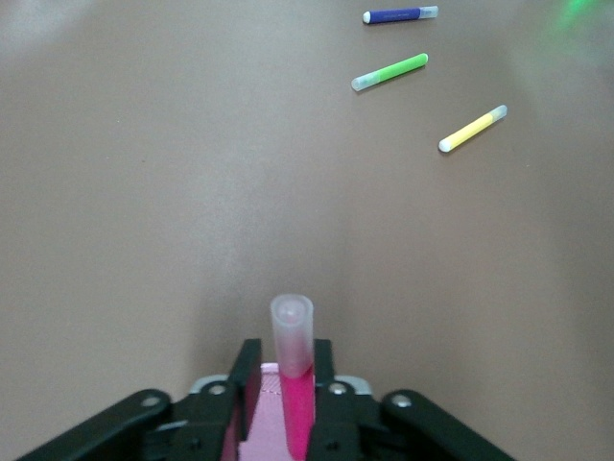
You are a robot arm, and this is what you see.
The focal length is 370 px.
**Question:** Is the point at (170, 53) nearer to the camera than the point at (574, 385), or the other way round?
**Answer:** the point at (574, 385)

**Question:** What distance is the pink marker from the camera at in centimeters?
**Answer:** 15.9 cm

